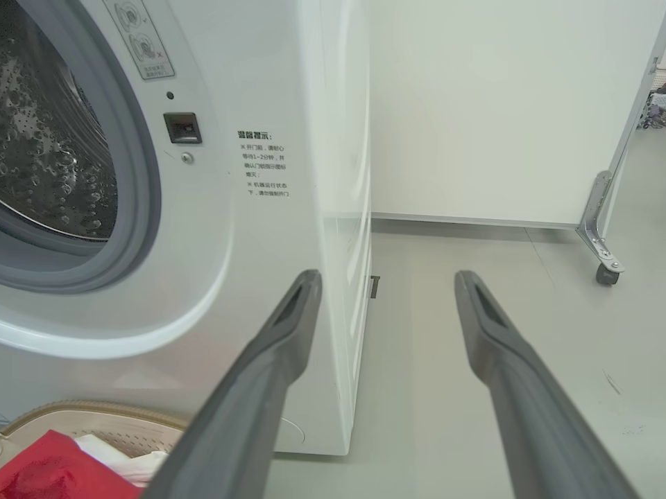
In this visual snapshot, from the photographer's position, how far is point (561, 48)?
583mm

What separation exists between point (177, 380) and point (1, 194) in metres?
0.249

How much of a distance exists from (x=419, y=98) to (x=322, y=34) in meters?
0.553

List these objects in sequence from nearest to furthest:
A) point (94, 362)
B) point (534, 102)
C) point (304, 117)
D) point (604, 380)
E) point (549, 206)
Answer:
point (304, 117), point (94, 362), point (604, 380), point (534, 102), point (549, 206)

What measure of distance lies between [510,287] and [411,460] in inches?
17.20

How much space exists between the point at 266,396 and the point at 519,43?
76.3 cm

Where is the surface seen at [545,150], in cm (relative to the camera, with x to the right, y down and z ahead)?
(46.4, -21.9, 69.7)

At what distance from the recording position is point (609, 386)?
493 millimetres

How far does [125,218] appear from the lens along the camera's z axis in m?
0.271

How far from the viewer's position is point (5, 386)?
1.394 feet

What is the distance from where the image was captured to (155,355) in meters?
0.341

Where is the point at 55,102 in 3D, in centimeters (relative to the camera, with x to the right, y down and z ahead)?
(-21.4, -11.4, 27.9)

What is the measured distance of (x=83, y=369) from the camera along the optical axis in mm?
374

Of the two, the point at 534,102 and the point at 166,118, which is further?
the point at 534,102

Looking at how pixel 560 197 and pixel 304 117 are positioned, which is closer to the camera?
pixel 304 117

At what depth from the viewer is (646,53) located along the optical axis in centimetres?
55.2

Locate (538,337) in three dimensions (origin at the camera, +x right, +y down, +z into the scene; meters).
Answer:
(0.376, 0.163, 0.590)

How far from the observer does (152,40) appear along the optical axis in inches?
7.79

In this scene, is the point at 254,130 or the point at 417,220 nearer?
the point at 254,130

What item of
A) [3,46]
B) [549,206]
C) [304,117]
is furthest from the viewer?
[549,206]

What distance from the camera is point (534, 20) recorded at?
568 mm

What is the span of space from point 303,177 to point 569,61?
67.8cm

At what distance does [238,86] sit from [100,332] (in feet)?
0.987
